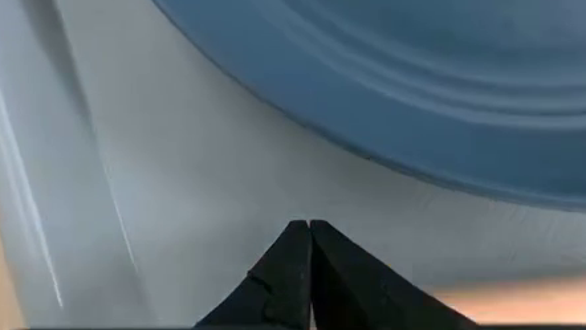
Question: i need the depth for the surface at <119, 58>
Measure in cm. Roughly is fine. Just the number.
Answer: 13

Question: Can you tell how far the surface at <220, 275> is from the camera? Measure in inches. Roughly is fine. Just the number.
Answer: 5

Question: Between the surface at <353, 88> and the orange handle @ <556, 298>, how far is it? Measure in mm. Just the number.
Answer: 80

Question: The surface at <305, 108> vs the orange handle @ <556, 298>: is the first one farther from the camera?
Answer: Nope

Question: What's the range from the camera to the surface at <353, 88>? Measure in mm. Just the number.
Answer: 107

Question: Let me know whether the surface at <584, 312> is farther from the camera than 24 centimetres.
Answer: Nope

